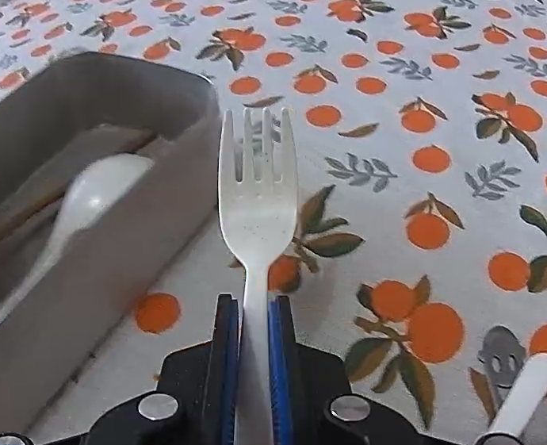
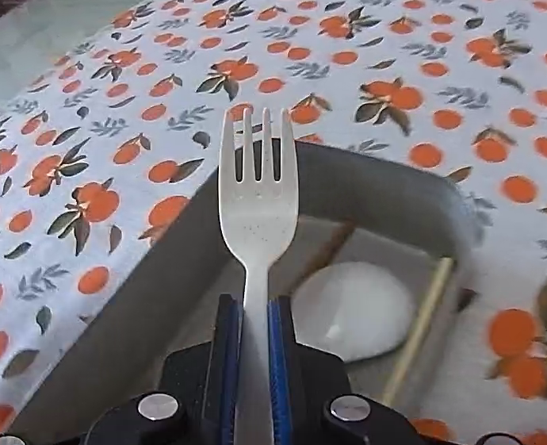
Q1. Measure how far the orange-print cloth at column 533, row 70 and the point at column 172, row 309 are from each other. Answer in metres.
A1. Best guess: 0.308 m.

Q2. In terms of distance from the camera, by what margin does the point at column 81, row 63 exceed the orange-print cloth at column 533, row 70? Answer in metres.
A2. It's 0.158 m farther away.

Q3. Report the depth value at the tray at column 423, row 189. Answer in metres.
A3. Somewhere near 0.209 m.

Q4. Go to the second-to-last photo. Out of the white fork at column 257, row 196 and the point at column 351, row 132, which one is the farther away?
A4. The point at column 351, row 132 is further away.

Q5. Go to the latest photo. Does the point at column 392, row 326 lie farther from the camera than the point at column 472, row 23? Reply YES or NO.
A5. NO

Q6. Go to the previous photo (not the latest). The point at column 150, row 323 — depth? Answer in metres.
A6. Somewhere near 0.201 m.

